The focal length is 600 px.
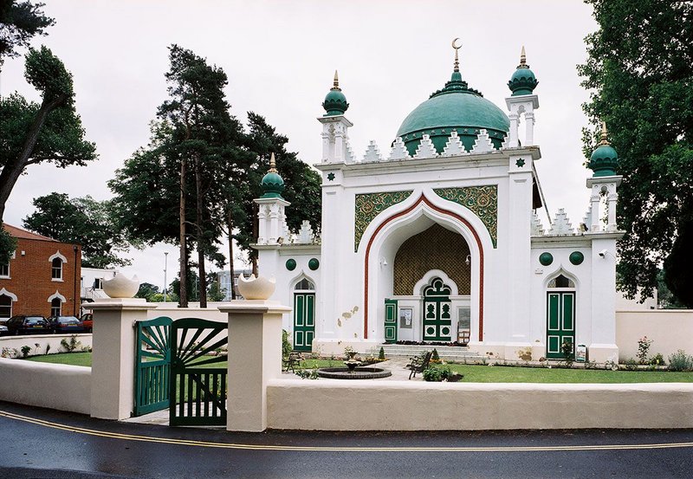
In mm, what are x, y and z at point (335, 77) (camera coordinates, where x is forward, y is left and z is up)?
(21016, 379, 5676)

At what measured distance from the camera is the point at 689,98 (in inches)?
709

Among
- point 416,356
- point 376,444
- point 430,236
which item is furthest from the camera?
point 430,236

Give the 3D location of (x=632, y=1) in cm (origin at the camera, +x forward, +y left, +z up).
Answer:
(2011, -960, 799)

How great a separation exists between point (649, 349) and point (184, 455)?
49.0 feet

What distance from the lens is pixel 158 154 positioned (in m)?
30.7

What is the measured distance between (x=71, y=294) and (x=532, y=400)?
1407 inches

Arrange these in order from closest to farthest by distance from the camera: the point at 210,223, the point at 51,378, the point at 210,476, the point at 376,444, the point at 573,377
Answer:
the point at 210,476
the point at 376,444
the point at 51,378
the point at 573,377
the point at 210,223

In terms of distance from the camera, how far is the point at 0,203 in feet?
56.7

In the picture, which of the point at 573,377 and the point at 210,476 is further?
the point at 573,377

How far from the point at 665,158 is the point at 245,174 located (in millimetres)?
20108

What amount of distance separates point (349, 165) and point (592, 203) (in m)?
7.80

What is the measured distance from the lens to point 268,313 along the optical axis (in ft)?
26.3

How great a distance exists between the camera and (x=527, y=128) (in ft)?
60.2

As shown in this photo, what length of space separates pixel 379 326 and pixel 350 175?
5.27 metres

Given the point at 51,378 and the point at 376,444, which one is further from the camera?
the point at 51,378

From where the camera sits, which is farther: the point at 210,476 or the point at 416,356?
the point at 416,356

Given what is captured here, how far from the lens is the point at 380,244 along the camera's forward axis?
20.2 m

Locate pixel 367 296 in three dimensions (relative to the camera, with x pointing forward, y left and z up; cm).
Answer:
(1995, -71, -190)

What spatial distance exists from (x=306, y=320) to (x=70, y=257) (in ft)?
75.5

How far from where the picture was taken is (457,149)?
63.3 ft

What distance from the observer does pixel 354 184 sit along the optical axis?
2052 cm

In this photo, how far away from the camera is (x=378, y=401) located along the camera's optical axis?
778 cm
